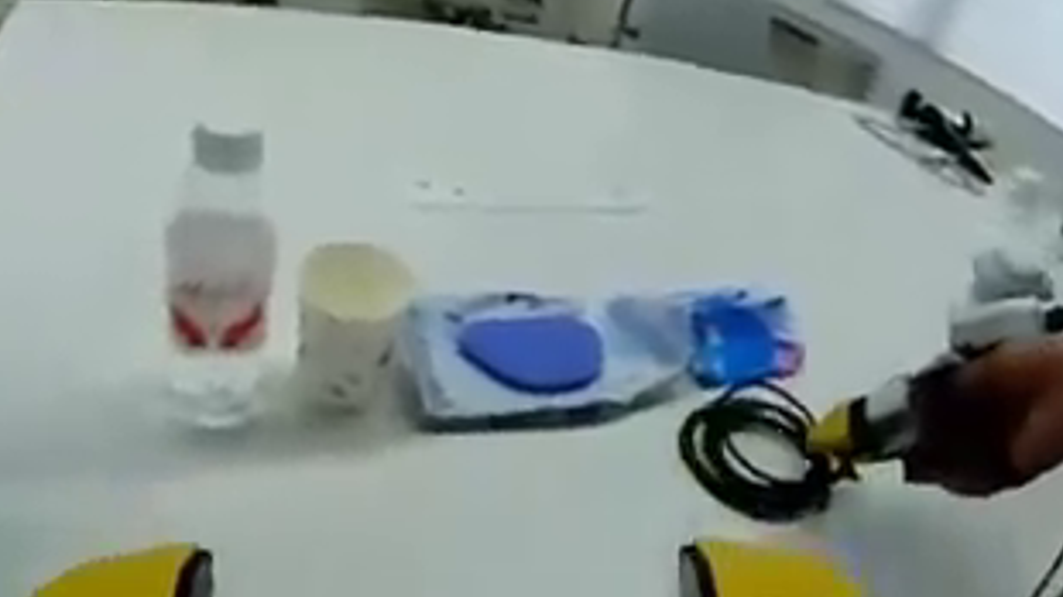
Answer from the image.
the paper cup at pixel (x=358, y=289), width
Somewhere near 5.2 centimetres.

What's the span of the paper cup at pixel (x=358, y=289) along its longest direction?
It's 9.7 centimetres long.

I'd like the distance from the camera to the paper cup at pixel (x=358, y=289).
40.9 centimetres.

